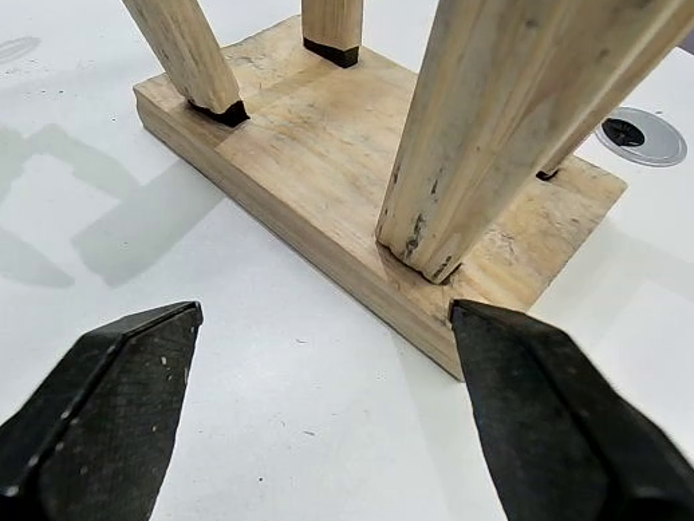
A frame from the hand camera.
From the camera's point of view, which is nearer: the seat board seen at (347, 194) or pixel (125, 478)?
I'd say pixel (125, 478).
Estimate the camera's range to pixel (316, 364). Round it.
Roughly 0.17 metres from the viewpoint.
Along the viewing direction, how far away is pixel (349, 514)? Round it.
0.14 metres or so.
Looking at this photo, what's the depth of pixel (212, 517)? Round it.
About 0.14 metres.
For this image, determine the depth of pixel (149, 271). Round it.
About 0.20 metres from the camera.
